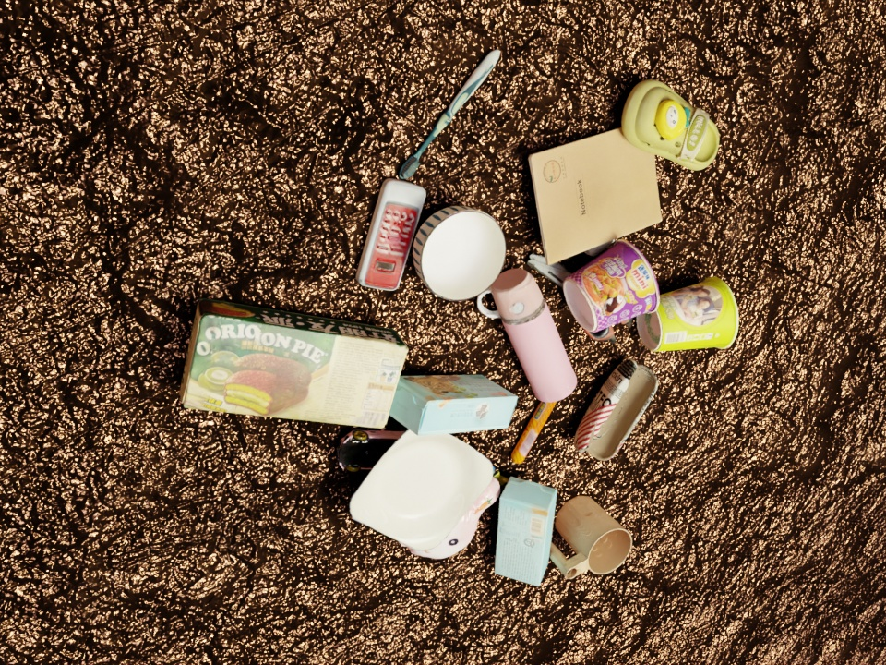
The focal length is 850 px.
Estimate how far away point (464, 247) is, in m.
1.02
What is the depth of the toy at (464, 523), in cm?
121.5
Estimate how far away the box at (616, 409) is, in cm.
130.1
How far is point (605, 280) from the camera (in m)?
1.11
